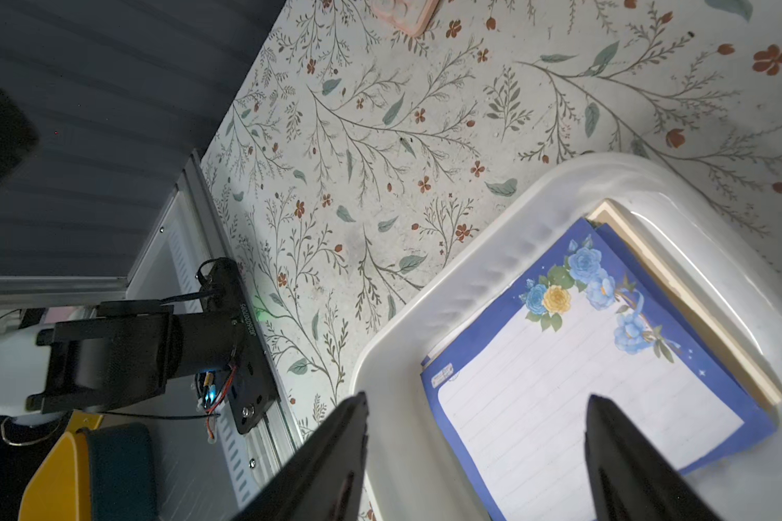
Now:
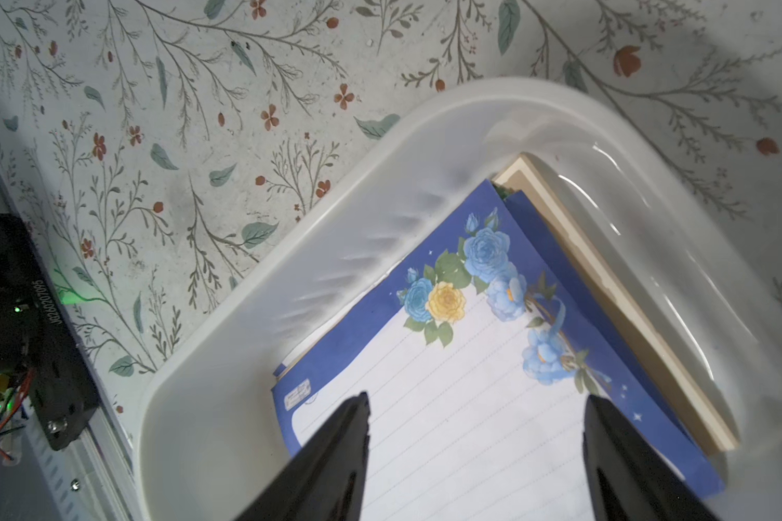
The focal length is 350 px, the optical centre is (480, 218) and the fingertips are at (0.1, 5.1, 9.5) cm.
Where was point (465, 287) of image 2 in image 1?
[570, 288]
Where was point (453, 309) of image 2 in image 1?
[562, 303]
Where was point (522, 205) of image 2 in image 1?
[608, 232]
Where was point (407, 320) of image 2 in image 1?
[528, 313]
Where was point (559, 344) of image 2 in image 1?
[641, 323]
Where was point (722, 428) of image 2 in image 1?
[770, 386]
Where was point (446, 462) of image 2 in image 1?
[556, 422]
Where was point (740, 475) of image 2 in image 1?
out of view
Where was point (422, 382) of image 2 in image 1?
[539, 359]
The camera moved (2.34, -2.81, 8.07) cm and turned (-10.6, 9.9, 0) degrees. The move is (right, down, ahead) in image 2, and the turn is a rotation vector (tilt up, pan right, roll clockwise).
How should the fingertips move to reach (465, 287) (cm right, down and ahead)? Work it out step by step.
Match in image 1: (570, 288)
Lens distortion: small
Without the rotation = (570, 288) rotated by (10.6, -9.9, 0) degrees = (506, 221)
Disparity in y = 221 - 287 = -66 px
Pixels from centre = 221 - 218 = 3 px
Depth = (focal length × move down - pixels from centre × move ahead) / disparity = (350 × (-2.81) - 3 × 8.07) / (-66) = (-983.5 - 24.21) / (-66) = -1007.71 / (-66) = 15.3 cm
Right of the camera ≈ -0.7 cm
Down from the camera ≈ 2.8 cm
From the fingertips = (right, down, depth) - fingertips = (-0.7, 2.8, 15.3) - (0.1, 5.1, 9.5) = (-0.8, -2.3, 5.8) cm
If I closed now, would that point be between the fingertips? no
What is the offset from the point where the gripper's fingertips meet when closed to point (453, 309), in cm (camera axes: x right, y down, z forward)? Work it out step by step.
Match in image 1: (562, 303)
Lens distortion: small
Without the rotation = (562, 303) rotated by (10.6, -9.9, 0) degrees = (499, 235)
Disparity in y = 235 - 309 = -74 px
Pixels from centre = 235 - 218 = 17 px
Depth = (focal length × move down - pixels from centre × move ahead) / disparity = (350 × (-2.81) - 17 × 8.07) / (-74) = (-983.5 - 137.19) / (-74) = -1120.69 / (-74) = 15.1 cm
Right of the camera ≈ -1.2 cm
Down from the camera ≈ 3.7 cm
From the fingertips = (right, down, depth) - fingertips = (-1.2, 3.7, 15.1) - (0.1, 5.1, 9.5) = (-1.3, -1.4, 5.6) cm
If I closed now, would that point be between the fingertips? no
